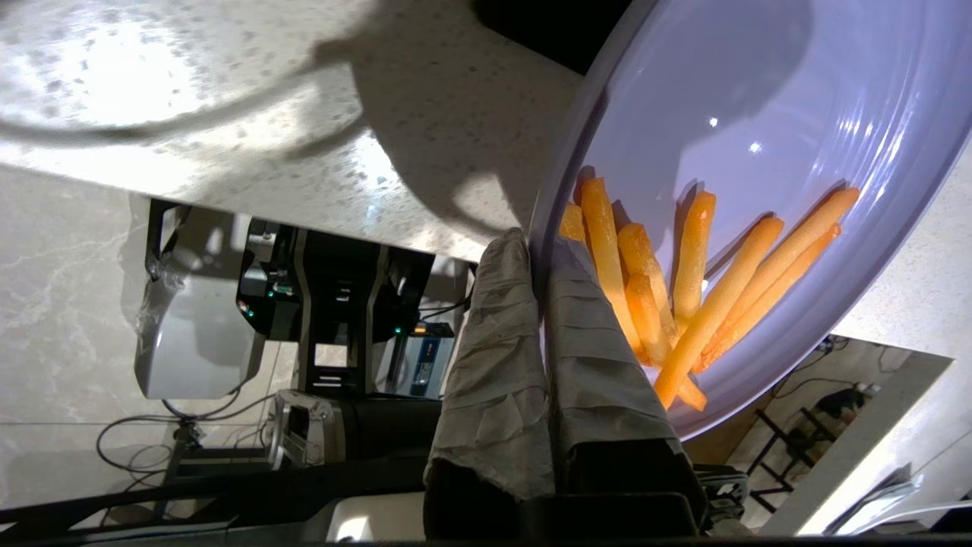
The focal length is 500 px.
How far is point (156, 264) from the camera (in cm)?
77.5
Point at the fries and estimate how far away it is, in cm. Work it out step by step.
Position in the image: (683, 282)
Edges: (680, 334), (702, 191)
Span in pixels = √((702 - 680)² + (334 - 191)²) = 145 px
Physical span ≈ 5.0 cm
Depth = focal length · physical span / span in pixels = 500 · 5.0 / 145 = 17.2 cm
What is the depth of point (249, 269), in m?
0.85
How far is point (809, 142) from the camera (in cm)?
17.6
